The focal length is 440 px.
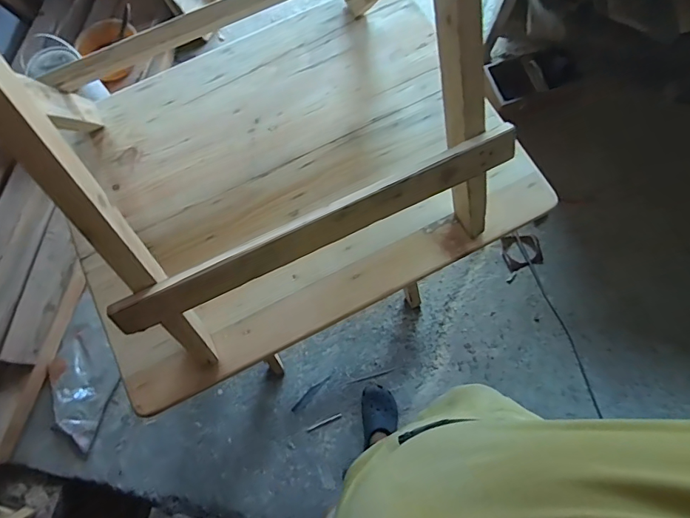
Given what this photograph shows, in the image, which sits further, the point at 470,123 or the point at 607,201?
the point at 607,201

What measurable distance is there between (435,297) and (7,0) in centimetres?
211.1

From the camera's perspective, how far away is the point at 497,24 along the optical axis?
165.3cm

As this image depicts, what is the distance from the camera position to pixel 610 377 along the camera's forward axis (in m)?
1.519

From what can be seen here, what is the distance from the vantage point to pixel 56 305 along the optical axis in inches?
55.14

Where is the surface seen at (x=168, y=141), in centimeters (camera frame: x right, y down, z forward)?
(-33.2, -22.0, 80.8)

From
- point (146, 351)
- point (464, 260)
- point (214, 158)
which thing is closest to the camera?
point (146, 351)

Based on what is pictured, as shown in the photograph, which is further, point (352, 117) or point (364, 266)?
point (352, 117)

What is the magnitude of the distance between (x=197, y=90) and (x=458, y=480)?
80.3 cm

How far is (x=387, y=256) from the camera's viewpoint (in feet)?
2.470

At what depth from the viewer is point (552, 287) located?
1573mm

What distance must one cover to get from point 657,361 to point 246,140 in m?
1.559

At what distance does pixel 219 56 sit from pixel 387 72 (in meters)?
0.343

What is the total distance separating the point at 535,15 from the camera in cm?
144.7

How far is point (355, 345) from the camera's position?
1.479m

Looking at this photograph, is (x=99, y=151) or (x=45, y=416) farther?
(x=45, y=416)

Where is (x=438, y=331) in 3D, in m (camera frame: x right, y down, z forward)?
(0.310, 0.242, 1.502)

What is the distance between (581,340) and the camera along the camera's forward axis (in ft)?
5.027

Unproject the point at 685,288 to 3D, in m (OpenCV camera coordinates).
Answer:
(1.218, 0.107, 1.652)

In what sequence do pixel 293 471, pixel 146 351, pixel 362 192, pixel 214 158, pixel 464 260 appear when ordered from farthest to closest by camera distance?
pixel 464 260, pixel 293 471, pixel 214 158, pixel 146 351, pixel 362 192

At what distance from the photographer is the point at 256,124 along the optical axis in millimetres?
818

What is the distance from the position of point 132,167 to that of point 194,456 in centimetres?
97.9

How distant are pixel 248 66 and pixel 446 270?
97.4cm
